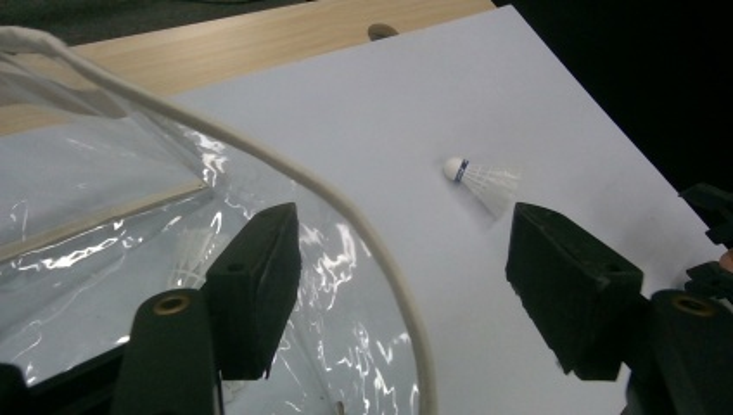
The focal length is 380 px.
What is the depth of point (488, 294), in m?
0.381
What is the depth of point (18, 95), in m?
0.194
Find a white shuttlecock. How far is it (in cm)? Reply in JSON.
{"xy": [491, 182], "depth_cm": 39.2}
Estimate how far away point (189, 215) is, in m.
0.324
